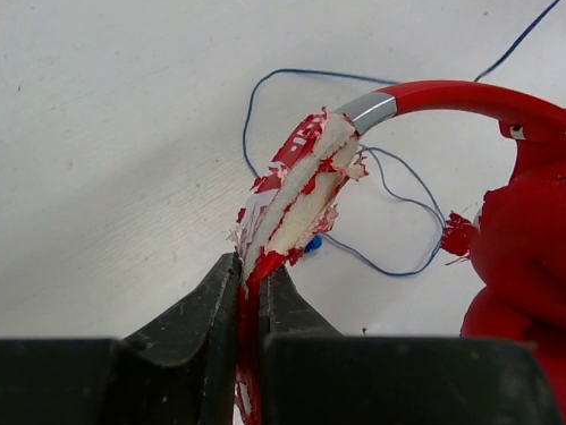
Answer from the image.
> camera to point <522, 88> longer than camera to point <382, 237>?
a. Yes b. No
a. Yes
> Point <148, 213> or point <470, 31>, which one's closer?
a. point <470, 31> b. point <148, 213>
b. point <148, 213>
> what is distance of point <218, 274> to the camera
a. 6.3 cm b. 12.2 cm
b. 12.2 cm
